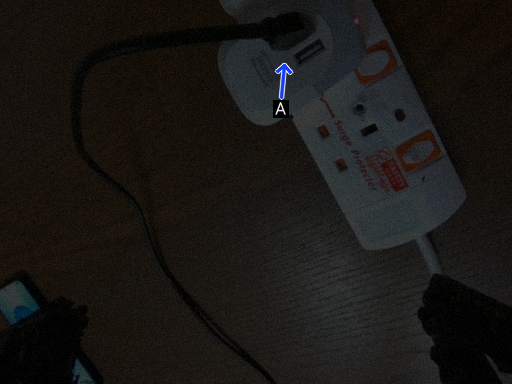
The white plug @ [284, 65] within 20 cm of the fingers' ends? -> Yes.
